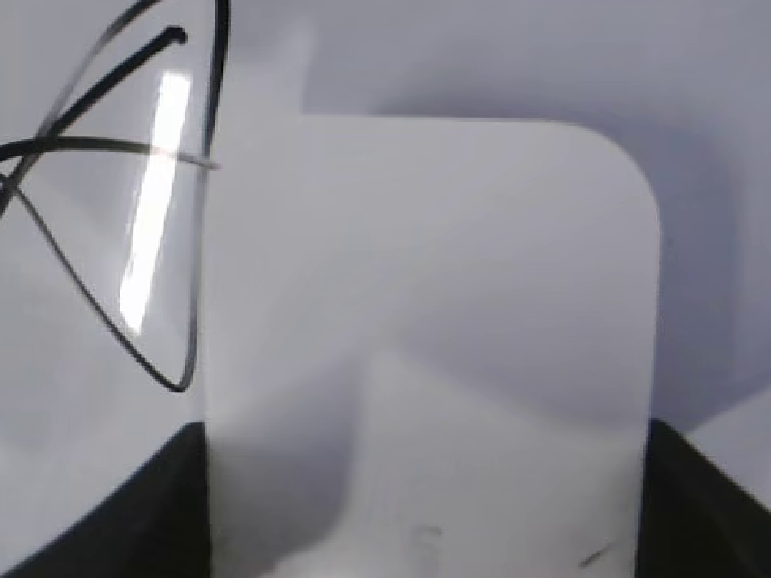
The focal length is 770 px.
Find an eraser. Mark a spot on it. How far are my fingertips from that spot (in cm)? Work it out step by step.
Where the fingertips would meet: at (421, 468), depth ≈ 12.1 cm
Eraser: at (435, 416), depth ≈ 11.1 cm
Ahead = object depth - fingertip depth = 11.1 - 12.1 = -1.0 cm
Right of the fingertips ≈ 0.2 cm
Down from the fingertips ≈ -1.0 cm
Straight-line distance = √(ahead² + right² + down²) = √((-1.0)² + 0.2² + (-1.0)²) = 1.4 cm
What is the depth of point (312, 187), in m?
0.106
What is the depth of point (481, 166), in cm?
10.6
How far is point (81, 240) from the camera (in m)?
0.163
